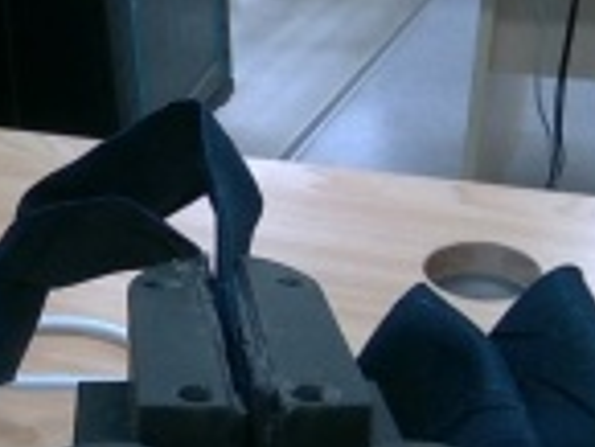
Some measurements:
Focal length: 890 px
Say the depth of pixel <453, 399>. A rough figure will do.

4 in

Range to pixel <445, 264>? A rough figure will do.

16 in

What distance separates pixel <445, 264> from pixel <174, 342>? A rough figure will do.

13 in

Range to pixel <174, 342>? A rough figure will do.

4 in

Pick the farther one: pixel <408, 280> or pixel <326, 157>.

pixel <326, 157>

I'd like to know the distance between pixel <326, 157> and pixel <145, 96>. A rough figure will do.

18 in

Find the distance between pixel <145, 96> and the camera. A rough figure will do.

68 in

